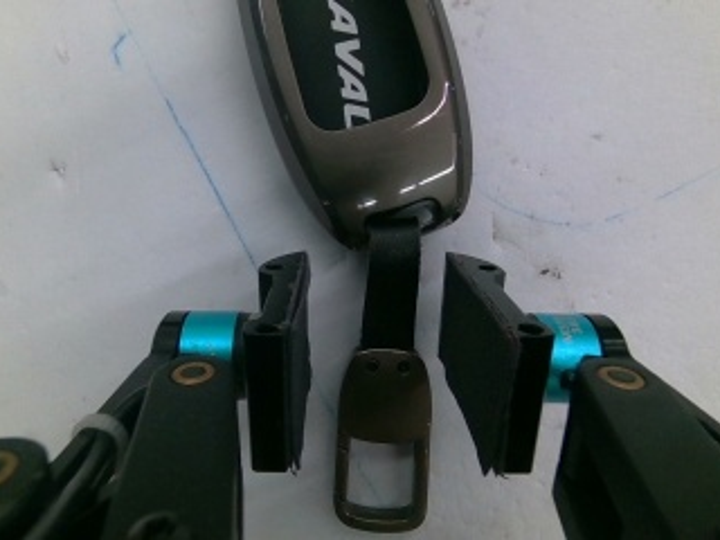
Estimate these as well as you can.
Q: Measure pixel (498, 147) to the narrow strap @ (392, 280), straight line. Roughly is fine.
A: ~0.04 metres.
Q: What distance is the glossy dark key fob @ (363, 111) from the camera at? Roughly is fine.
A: ~0.10 metres.
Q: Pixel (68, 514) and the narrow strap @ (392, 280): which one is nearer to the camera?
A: Pixel (68, 514).
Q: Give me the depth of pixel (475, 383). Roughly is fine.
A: ~0.08 metres.
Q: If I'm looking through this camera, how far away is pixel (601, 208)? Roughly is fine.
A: ~0.12 metres.
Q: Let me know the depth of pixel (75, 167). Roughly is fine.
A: ~0.12 metres.
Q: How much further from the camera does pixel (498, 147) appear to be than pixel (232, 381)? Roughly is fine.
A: ~0.05 metres.
